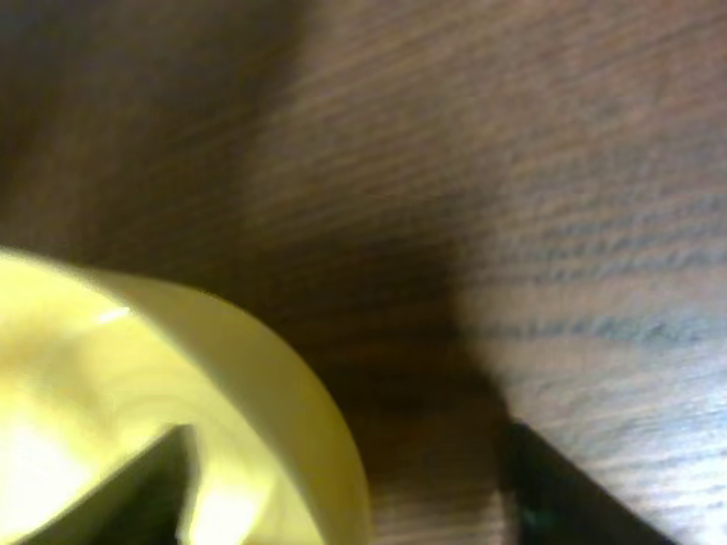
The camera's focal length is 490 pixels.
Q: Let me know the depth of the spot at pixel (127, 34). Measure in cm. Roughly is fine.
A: About 11 cm from the camera.
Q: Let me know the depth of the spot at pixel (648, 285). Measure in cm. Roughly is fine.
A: About 9 cm from the camera.
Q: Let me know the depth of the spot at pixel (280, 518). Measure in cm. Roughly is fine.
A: About 11 cm from the camera.
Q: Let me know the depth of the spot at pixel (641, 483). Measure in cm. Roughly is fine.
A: About 10 cm from the camera.
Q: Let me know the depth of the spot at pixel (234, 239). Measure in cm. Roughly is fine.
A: About 11 cm from the camera.
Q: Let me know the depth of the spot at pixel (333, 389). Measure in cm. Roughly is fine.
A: About 11 cm from the camera.
